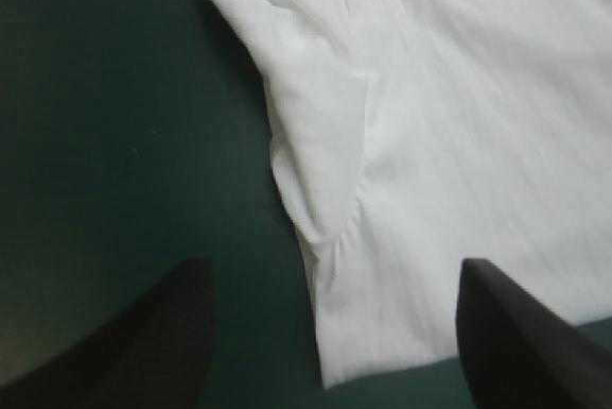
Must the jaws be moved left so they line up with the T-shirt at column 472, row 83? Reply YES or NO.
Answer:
NO
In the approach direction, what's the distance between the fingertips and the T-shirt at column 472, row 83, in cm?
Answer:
19.6 cm ahead.
